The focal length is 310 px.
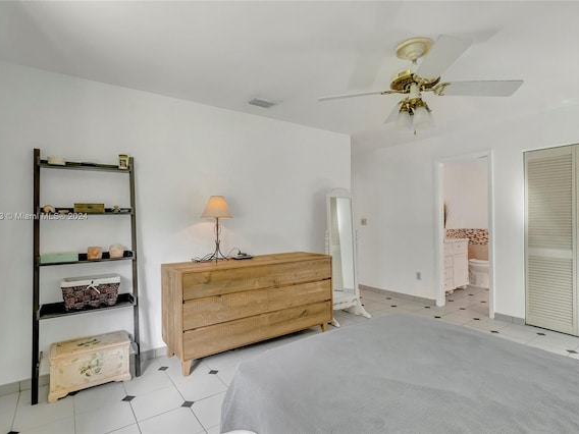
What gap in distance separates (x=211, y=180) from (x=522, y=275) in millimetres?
3827

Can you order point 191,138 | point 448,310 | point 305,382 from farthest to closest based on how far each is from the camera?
1. point 448,310
2. point 191,138
3. point 305,382

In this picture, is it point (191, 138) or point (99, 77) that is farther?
point (191, 138)

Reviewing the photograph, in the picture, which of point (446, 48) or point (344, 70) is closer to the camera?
point (446, 48)

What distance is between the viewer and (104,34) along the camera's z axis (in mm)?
2028

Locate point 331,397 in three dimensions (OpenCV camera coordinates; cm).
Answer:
(16, 70, 120)

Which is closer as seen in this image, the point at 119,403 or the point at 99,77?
the point at 119,403

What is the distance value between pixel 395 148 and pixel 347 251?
6.81 ft

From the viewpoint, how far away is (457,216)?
21.3 feet

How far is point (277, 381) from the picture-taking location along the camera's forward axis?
133cm

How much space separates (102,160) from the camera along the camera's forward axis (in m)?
2.73

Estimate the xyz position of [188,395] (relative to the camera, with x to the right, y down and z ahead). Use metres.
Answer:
(-0.76, 1.34, 2.31)

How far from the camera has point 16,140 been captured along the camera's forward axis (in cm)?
240

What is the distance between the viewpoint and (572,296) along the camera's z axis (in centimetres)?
343

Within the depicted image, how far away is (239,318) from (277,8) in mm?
2436

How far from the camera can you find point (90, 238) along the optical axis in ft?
8.70

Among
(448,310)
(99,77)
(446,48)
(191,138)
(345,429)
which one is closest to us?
(345,429)

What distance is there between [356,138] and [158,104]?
2857mm

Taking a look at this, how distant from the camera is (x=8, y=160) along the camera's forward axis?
2.37 m

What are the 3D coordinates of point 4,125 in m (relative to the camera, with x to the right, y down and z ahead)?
(-2.20, -0.71, 2.35)

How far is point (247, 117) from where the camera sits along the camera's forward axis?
3.60 metres

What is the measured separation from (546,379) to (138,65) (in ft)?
10.4

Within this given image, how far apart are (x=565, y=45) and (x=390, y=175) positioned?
3.08 meters
